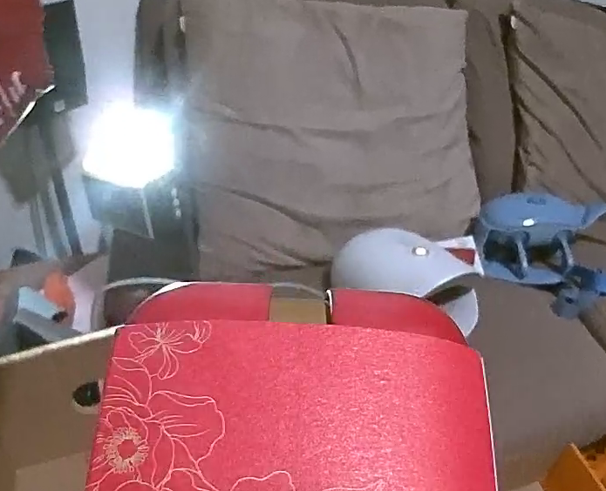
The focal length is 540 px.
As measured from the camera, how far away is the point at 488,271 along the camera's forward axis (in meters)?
0.871

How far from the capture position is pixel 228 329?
0.077 metres

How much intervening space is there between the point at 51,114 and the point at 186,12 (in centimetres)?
31.7

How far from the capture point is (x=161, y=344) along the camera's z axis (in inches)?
2.98

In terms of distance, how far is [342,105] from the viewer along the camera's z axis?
925mm

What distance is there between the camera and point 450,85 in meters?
1.012

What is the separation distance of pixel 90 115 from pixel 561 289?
1.016m

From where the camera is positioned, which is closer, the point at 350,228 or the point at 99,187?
the point at 99,187

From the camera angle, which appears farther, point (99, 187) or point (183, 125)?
point (183, 125)

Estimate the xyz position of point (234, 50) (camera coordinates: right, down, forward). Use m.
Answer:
(-0.114, -0.349, 0.901)

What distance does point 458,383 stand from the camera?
0.247ft

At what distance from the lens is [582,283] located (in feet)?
2.674

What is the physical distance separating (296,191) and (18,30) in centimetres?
70.7

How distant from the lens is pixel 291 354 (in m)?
0.075

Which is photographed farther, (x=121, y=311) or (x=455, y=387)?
(x=121, y=311)

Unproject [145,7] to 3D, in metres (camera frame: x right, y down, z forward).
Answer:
(-0.326, -0.528, 1.047)

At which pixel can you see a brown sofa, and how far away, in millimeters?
(480,134), 1083 millimeters

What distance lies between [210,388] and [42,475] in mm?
412
